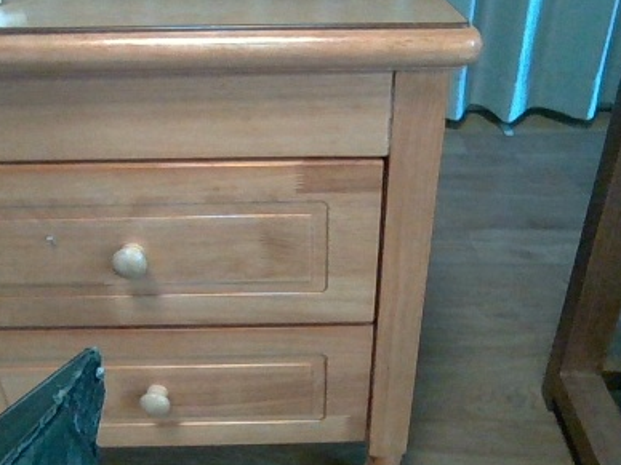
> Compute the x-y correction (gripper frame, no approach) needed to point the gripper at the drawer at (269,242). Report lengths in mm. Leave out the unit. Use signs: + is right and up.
(-32, -183)
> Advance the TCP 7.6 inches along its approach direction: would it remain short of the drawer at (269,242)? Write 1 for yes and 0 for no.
1
